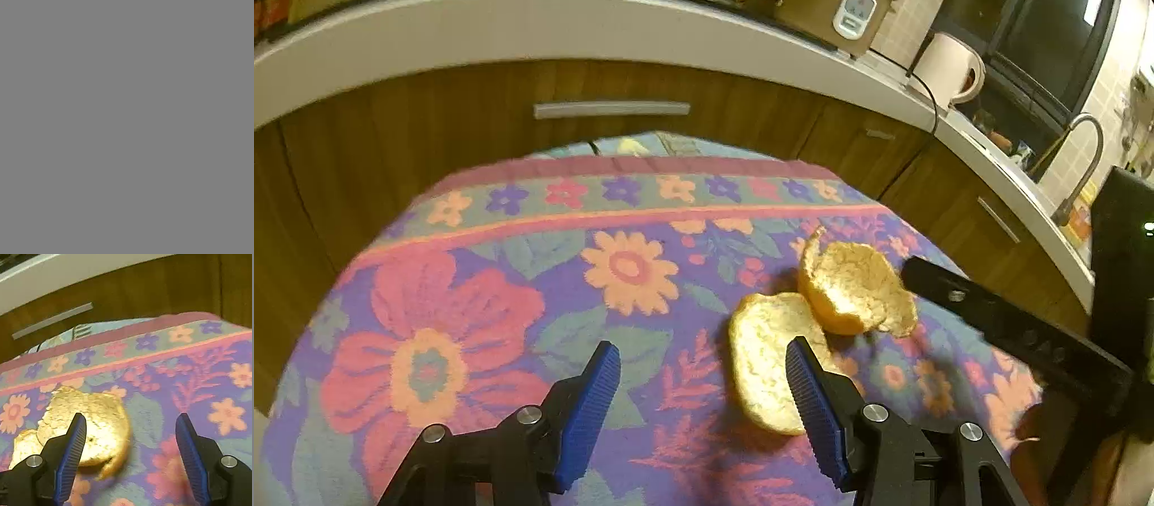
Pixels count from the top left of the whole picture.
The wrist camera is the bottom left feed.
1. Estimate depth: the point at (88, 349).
270 mm
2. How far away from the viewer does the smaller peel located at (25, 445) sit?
167 mm
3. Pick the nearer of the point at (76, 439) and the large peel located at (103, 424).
the point at (76, 439)
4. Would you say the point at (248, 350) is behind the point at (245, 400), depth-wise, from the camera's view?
yes
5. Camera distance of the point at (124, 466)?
157 mm
